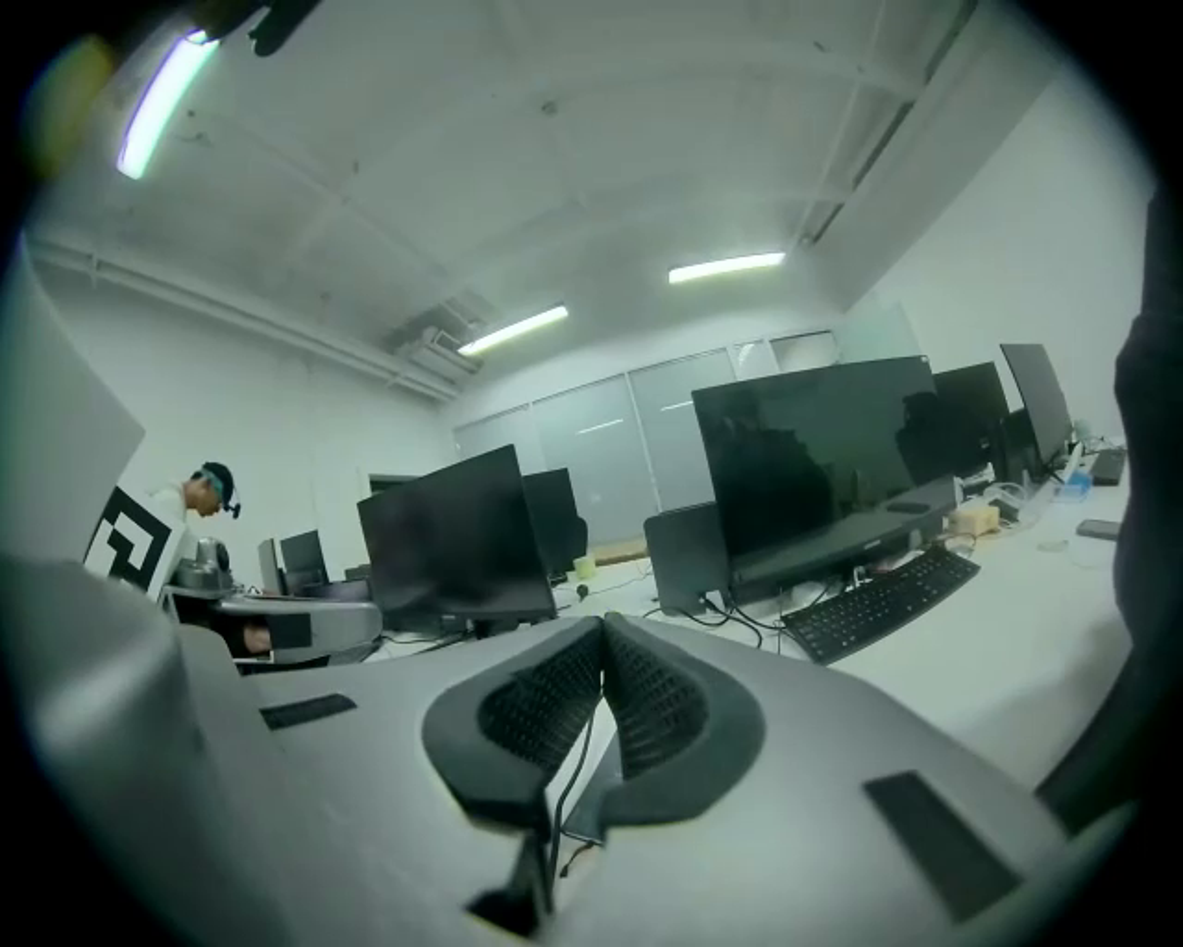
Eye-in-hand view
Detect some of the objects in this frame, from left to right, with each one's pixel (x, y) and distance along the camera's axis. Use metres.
1. black computer monitor: [457, 541]; 0.614 m
2. black computer monitor: [561, 535]; 1.132 m

